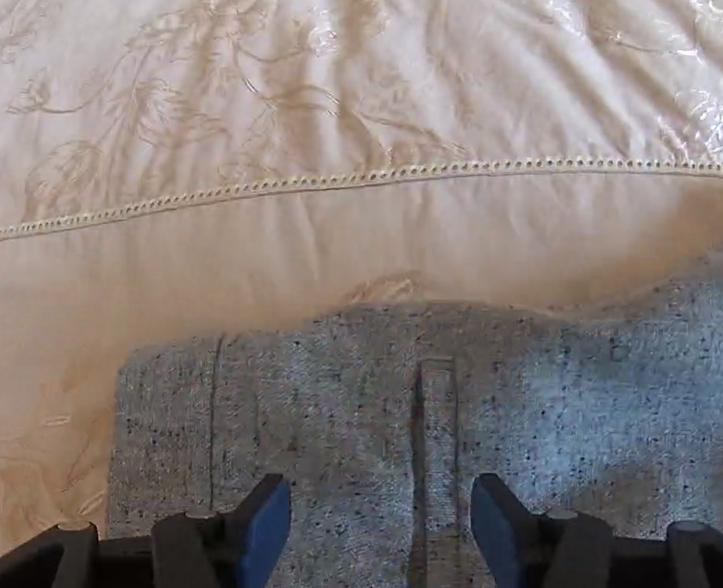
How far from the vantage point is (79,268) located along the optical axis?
0.267 metres

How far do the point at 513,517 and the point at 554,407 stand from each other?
0.204 feet

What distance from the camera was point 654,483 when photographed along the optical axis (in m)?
0.148

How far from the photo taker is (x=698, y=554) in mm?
73

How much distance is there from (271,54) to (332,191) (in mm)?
104

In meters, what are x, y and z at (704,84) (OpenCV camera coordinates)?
(0.171, -0.111, 0.245)

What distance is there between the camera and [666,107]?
24.3 centimetres

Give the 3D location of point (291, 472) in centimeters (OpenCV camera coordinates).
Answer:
(-2.3, 5.7, 17.9)

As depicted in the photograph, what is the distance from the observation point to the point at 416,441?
0.577 ft

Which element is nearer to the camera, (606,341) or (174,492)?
(606,341)

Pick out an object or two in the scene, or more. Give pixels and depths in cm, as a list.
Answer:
- cream embroidered bedspread (377, 37): 29.1 cm

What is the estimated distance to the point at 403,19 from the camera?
0.965 ft

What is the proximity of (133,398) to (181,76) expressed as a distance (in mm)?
196

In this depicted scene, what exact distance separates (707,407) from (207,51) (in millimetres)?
305

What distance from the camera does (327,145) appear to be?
0.870 ft

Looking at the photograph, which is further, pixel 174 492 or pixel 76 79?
pixel 76 79

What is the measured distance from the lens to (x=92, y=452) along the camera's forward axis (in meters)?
0.225

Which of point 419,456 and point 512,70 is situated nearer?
point 419,456
